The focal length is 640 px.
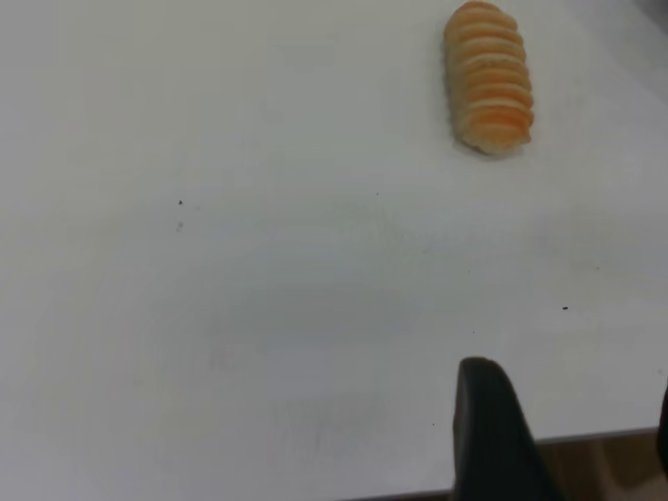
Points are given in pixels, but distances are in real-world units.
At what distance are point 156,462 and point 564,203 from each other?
0.35 m

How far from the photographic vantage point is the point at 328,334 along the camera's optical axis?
450 mm

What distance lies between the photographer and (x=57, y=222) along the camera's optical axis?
48.8cm

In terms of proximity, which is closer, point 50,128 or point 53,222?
point 53,222

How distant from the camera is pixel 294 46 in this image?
0.57 metres

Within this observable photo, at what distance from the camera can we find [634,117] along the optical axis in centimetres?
54.1

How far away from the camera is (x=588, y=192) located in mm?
506

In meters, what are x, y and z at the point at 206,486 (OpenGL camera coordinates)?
(-0.084, -0.144, -0.404)

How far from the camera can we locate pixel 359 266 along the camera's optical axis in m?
0.47

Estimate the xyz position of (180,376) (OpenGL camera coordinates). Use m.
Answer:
(-0.109, -0.080, -0.435)

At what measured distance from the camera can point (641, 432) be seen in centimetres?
11.8

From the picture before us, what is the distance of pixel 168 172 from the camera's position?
51.0 cm

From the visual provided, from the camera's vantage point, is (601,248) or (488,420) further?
(601,248)

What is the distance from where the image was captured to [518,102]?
0.50 meters

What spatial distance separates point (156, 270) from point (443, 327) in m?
0.21

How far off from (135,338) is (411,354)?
19.3 cm

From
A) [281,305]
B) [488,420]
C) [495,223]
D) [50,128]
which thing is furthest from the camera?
[50,128]

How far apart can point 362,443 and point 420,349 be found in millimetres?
76

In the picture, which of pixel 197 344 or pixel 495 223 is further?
pixel 495 223

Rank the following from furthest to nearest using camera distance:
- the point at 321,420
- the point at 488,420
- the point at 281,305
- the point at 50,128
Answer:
the point at 50,128 → the point at 281,305 → the point at 321,420 → the point at 488,420

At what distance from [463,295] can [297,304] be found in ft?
0.40

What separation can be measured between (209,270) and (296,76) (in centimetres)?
19.7

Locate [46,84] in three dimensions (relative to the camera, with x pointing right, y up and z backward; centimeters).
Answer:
(-25.0, 14.8, -54.9)
